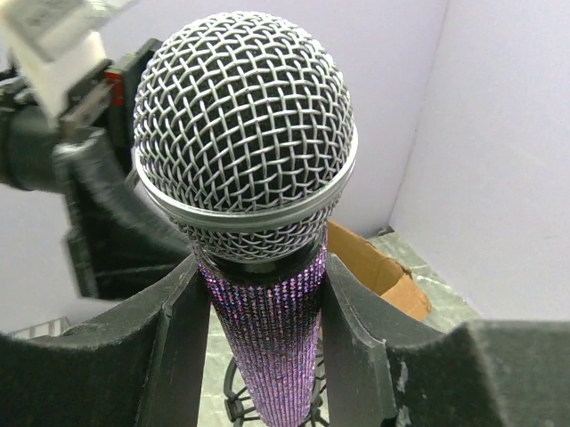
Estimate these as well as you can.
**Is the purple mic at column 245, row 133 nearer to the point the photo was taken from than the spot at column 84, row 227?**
yes

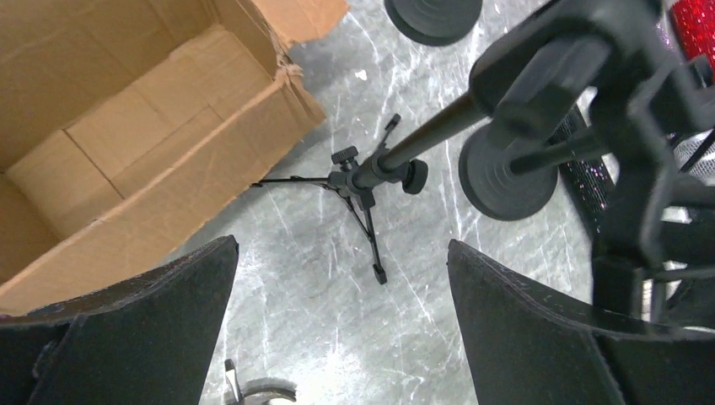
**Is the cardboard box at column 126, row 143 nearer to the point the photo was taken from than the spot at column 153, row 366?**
no

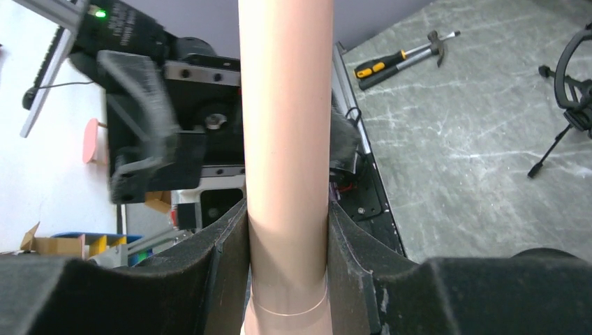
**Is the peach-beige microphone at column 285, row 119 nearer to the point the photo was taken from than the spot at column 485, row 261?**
no

